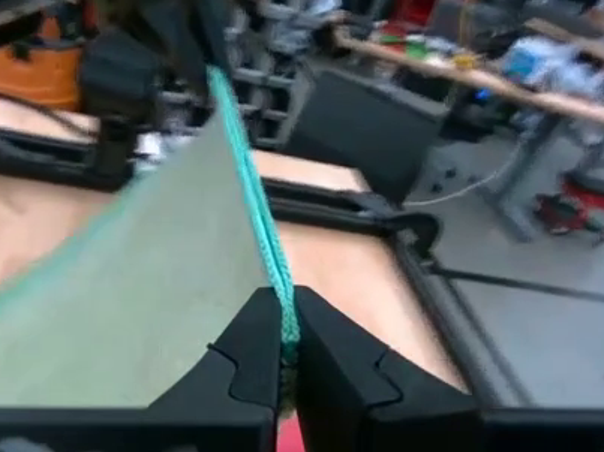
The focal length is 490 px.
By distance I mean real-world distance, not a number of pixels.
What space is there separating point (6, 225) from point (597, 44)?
3600mm

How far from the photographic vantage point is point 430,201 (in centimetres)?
290.5

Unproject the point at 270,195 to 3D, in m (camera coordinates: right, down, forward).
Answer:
(-0.042, -0.039, 0.621)

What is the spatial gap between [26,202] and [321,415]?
0.47m

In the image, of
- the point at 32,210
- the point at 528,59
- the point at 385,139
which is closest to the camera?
the point at 32,210

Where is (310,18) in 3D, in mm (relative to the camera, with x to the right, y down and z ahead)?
(32, -907, 2139)

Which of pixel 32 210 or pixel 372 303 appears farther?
pixel 372 303

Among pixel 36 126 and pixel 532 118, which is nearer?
pixel 36 126

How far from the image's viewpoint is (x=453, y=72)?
2327mm

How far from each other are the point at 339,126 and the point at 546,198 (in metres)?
1.79

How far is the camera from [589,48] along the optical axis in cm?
311.0

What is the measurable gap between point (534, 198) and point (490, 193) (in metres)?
0.29

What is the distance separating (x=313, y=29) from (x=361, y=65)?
26.5 cm

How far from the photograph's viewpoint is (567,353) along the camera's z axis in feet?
7.22

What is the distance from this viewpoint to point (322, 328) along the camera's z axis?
0.08 m

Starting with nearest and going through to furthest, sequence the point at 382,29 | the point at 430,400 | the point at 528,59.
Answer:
1. the point at 430,400
2. the point at 382,29
3. the point at 528,59

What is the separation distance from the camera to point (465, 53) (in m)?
2.43

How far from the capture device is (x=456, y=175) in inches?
130.78

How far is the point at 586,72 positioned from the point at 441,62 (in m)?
1.11

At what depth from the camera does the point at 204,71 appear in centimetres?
23.4

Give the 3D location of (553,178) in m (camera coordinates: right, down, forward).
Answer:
(1.599, -0.304, 3.361)

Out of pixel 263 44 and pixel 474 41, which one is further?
pixel 474 41

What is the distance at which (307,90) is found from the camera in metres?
2.05
